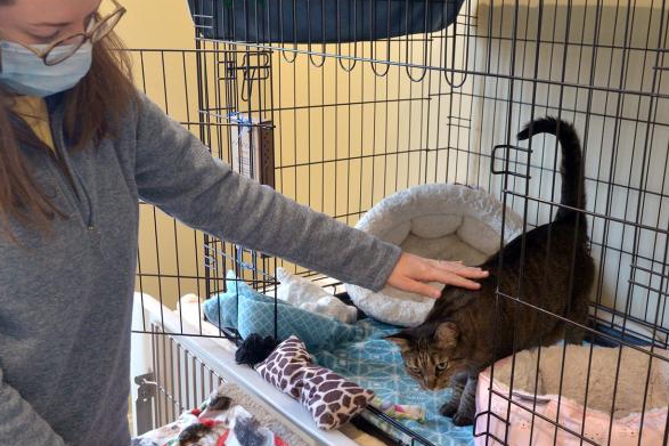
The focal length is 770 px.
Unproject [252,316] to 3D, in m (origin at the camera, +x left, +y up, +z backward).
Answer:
(0.20, -0.23, -1.92)

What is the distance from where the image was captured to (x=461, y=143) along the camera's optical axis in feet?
8.54

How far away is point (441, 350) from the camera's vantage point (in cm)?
158

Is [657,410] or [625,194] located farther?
[625,194]

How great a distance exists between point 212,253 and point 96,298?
1177 mm

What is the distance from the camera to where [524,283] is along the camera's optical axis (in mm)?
1607

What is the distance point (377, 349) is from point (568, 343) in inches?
20.2

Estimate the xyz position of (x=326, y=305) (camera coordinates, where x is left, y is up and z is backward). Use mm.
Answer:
(21, -231, -2142)

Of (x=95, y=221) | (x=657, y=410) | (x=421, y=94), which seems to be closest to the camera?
(x=95, y=221)

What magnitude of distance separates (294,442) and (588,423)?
1.84ft

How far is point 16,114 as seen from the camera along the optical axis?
3.02 feet

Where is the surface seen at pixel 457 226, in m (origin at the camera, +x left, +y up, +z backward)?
(-0.38, -0.01, -2.32)

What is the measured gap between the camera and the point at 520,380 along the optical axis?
4.86ft

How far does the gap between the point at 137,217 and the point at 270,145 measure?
2.60ft

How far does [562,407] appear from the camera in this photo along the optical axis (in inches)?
50.5

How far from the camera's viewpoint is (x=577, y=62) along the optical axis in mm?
2136

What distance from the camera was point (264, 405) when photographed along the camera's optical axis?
65.5 inches

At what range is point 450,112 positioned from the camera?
2.59 metres

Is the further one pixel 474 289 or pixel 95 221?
pixel 474 289

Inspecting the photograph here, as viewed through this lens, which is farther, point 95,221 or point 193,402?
point 193,402

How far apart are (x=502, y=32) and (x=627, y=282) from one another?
835 mm

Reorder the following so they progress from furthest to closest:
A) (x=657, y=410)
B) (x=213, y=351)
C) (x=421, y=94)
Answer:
(x=421, y=94)
(x=213, y=351)
(x=657, y=410)

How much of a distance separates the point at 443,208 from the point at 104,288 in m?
1.42
